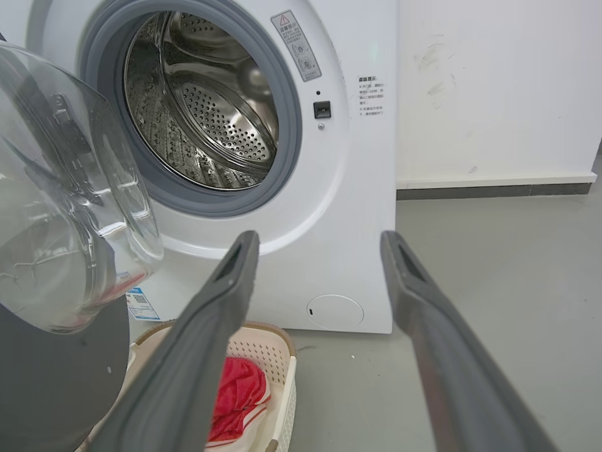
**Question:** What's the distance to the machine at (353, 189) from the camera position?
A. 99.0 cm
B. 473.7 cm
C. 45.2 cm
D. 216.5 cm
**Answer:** C

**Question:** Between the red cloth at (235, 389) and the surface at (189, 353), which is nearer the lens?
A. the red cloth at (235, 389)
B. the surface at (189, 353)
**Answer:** B

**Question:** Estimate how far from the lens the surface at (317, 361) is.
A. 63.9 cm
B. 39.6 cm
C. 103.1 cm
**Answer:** A

